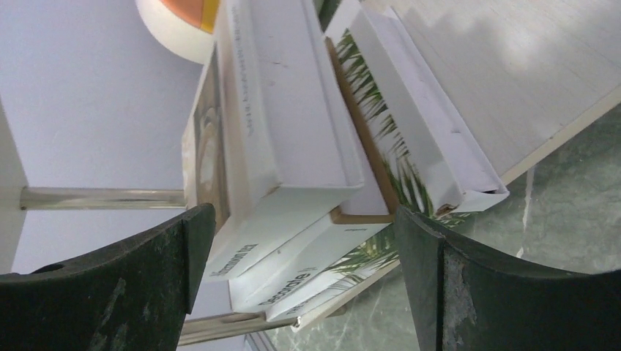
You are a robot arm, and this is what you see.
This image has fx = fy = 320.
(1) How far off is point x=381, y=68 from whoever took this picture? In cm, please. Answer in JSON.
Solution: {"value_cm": 20}
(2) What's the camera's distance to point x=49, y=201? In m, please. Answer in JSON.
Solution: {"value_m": 0.33}
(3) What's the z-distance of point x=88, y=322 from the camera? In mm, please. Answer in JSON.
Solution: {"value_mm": 67}
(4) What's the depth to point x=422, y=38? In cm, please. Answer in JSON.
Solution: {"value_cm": 22}
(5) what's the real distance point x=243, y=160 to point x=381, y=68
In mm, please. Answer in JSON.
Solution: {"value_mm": 106}
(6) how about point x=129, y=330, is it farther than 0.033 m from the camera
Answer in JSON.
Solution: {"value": true}
